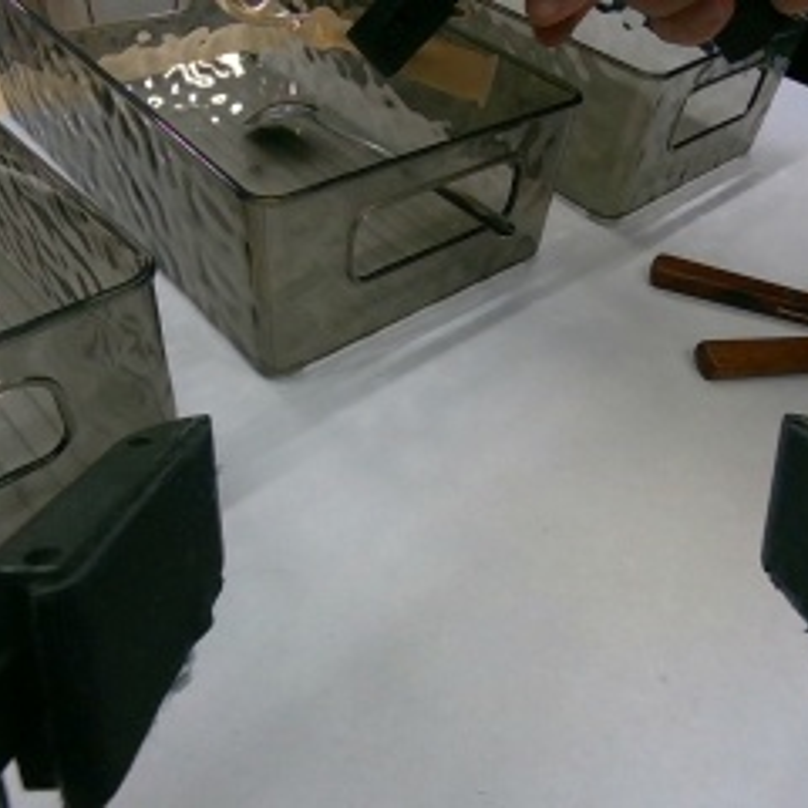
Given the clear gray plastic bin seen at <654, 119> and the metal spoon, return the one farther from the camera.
The metal spoon is further.

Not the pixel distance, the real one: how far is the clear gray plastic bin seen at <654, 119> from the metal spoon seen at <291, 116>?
8 inches

